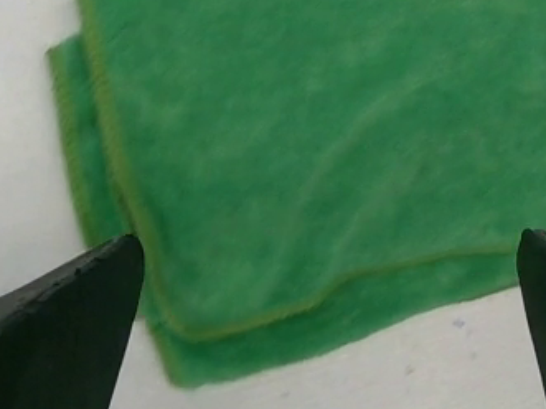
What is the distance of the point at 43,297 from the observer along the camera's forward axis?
112 mm

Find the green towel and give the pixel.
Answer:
[390,122]

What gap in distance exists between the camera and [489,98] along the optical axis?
0.913 ft

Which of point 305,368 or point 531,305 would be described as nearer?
point 531,305

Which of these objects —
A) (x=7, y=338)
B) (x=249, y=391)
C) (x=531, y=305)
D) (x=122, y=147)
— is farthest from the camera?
(x=249, y=391)

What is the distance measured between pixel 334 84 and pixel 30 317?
0.619ft

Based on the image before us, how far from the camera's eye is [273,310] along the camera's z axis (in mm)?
275

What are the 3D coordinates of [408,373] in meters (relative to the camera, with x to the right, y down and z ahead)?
(0.062, 0.077, 0.297)

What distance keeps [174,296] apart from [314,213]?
2.54 inches

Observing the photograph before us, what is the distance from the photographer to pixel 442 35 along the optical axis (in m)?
0.27

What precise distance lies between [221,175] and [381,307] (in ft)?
0.30

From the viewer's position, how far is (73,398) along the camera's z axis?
4.78 inches

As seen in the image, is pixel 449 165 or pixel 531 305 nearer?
pixel 531 305

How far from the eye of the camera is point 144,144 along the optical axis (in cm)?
26.8

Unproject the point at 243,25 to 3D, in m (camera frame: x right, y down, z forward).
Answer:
(-0.012, -0.075, 0.267)

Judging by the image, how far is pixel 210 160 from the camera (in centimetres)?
26.8

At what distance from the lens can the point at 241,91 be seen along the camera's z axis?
26.9 cm

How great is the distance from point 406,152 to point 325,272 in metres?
0.06
